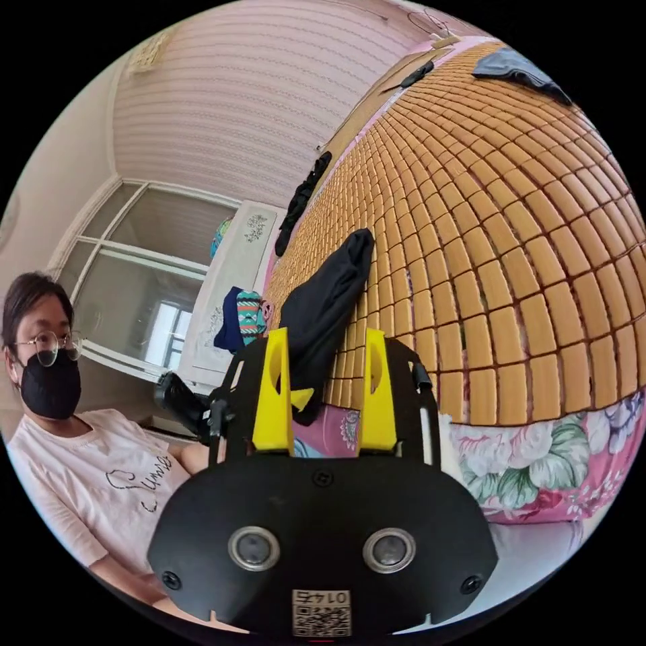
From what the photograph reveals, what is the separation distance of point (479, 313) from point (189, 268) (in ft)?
6.877

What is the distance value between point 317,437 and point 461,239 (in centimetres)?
37.1

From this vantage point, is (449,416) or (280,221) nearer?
(449,416)

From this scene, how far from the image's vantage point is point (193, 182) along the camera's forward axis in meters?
1.559

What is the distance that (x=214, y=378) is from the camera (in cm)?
134.9

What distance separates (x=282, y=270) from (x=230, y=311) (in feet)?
1.299

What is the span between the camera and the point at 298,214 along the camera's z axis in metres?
1.121

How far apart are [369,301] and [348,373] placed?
0.372ft

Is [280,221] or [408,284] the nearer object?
[408,284]

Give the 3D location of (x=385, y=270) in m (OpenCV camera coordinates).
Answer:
(0.088, -0.083, 0.254)

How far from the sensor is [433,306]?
0.584 feet

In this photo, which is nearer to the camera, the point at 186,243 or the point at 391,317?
the point at 391,317

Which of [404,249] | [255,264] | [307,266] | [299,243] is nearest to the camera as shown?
[404,249]

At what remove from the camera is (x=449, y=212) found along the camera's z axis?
0.167 metres

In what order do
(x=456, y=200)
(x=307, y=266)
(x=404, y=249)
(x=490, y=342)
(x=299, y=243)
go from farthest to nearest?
(x=299, y=243) > (x=307, y=266) > (x=404, y=249) > (x=456, y=200) > (x=490, y=342)

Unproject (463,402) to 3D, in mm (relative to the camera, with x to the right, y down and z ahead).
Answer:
(117, 61, 124)

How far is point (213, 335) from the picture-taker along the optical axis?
1422 millimetres

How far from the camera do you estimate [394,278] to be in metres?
0.234

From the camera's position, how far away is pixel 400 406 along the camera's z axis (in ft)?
0.228

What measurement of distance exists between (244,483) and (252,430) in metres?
0.022

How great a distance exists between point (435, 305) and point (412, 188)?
210mm

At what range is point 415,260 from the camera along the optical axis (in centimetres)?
20.8

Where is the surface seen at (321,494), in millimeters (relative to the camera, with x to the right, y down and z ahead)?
(-1, 45, 39)
